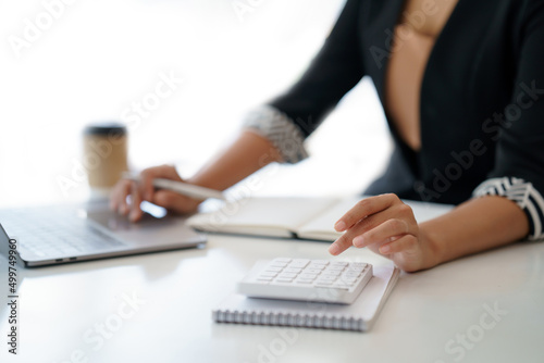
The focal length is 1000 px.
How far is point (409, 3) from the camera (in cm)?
127.1
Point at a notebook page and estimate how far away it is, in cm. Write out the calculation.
Pixel: (312, 310)
Opposite edges: (214, 318), (386, 297)
Size in pixels = sqrt((386 - 214)^2 + (318 - 297)^2) = 173 px
Physical size: about 14.9 cm
Distance from the camera = focal length * physical size / size in pixels = 1000 * 14.9 / 173 = 86.1 cm
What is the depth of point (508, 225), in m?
1.029
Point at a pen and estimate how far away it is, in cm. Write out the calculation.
Pixel: (181, 187)
Opposite edges: (123, 175), (224, 197)
Size in pixels = sqrt((224 - 123)^2 + (197 - 175)^2) = 103 px
Physical size: about 12.2 cm
Distance from the camera = focal length * physical size / size in pixels = 1000 * 12.2 / 103 = 118.4 cm
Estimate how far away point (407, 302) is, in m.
0.894
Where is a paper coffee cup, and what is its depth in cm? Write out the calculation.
Pixel: (104, 154)
Opposite edges: (102, 191), (107, 122)
Size in pixels = sqrt((107 - 102)^2 + (191 - 122)^2) = 69 px
Physical size: about 9.7 cm
Distance from the camera = focal length * physical size / size in pixels = 1000 * 9.7 / 69 = 140.6 cm
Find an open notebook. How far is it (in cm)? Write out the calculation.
Pixel: (292, 217)
Opposite edges: (187, 222), (450, 209)
Size in pixels = sqrt((450 - 187)^2 + (222 - 209)^2) = 263 px
Physical size: about 29.7 cm
Distance from the camera = focal length * physical size / size in pixels = 1000 * 29.7 / 263 = 112.9 cm
